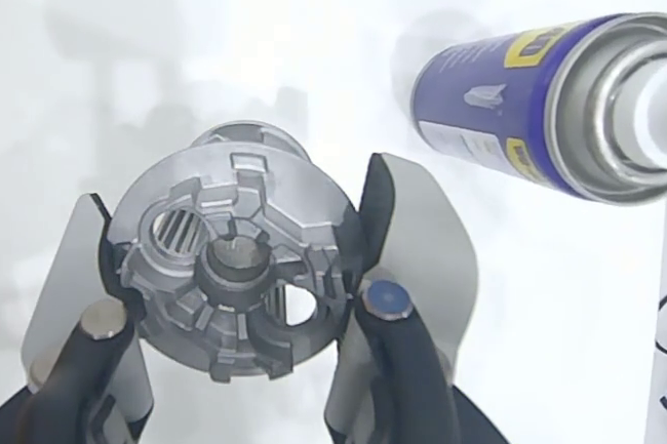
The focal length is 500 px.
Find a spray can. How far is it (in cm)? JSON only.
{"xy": [604, 110], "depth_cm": 11.0}
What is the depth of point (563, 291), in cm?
22.6
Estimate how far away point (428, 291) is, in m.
0.094
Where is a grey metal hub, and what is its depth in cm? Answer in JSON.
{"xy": [235, 218], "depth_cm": 10.3}
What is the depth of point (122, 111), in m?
0.202
